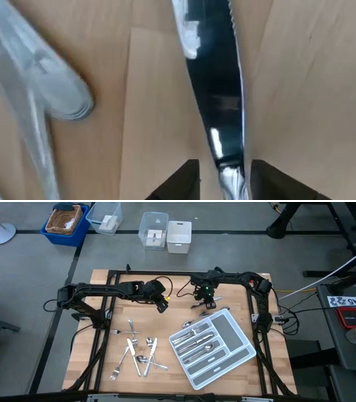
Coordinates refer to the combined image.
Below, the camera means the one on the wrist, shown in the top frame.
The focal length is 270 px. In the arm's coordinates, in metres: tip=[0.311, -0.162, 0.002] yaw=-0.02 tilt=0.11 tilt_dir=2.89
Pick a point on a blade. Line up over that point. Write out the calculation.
Blade: at (213, 72)
Spot straight below the gripper: (225, 169)
Offset right in the image ≈ -0.006 m
Offset up in the image ≈ 0.040 m
Image right, in the arm's axes = (cos(yaw), sin(yaw)) = (cos(-0.02), sin(-0.02)) = (1.000, -0.020)
Image up, in the arm's axes = (-sin(yaw), cos(yaw)) = (0.020, 1.000)
Move = offset right × image right + offset up × image up = -0.006 × (1.000, -0.020) + 0.040 × (0.020, 1.000) = (-0.005, 0.040) m
New position = tip + move = (0.311, -0.162) + (-0.005, 0.040) = (0.306, -0.122) m
Distance to move = √((-0.005)² + 0.040²) = 0.040 m
Lined up already (within 0.02 m)? 0.040 ≥ 0.02, so no
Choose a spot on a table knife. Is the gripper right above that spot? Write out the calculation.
Table knife: at (217, 88)
Spot straight below the gripper: (225, 169)
Offset right in the image ≈ -0.004 m
Offset up in the image ≈ 0.034 m
Image right, in the arm's axes = (cos(yaw), sin(yaw)) = (cos(-0.02), sin(-0.02)) = (1.000, -0.020)
Image up, in the arm's axes = (-sin(yaw), cos(yaw)) = (0.020, 1.000)
Move = offset right × image right + offset up × image up = -0.004 × (1.000, -0.020) + 0.034 × (0.020, 1.000) = (-0.003, 0.034) m
New position = tip + move = (0.311, -0.162) + (-0.003, 0.034) = (0.308, -0.128) m
Distance to move = √((-0.003)² + 0.034²) = 0.034 m
Lined up (within 0.02 m)? 0.034 ≥ 0.02, so no
